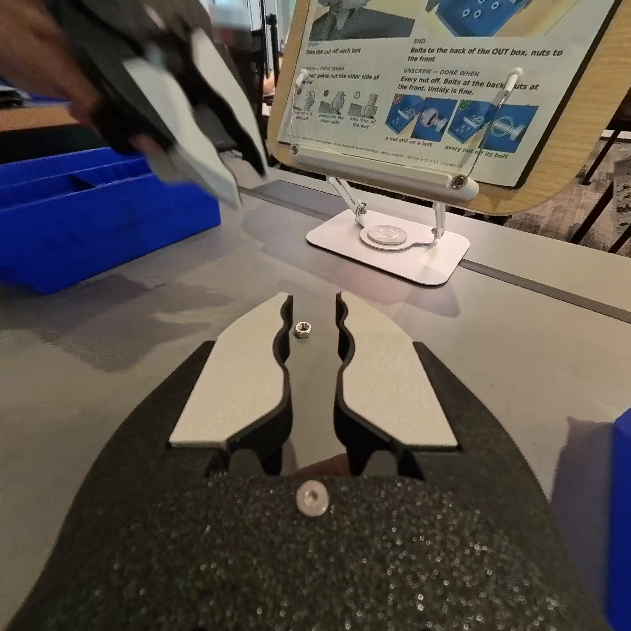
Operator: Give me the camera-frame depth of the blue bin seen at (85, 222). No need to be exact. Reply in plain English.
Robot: The blue bin seen at (85, 222) has a depth from the camera of 0.32 m.
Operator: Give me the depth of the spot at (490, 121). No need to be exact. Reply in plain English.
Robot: The spot at (490, 121) has a depth from the camera of 0.23 m.
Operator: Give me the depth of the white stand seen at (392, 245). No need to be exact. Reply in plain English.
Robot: The white stand seen at (392, 245) has a depth from the camera of 0.40 m.
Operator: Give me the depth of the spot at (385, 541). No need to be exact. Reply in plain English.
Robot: The spot at (385, 541) has a depth from the camera of 0.04 m.
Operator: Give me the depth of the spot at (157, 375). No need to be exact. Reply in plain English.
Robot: The spot at (157, 375) has a depth from the camera of 0.24 m.
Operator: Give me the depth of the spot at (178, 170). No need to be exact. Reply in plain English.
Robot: The spot at (178, 170) has a depth from the camera of 0.19 m.
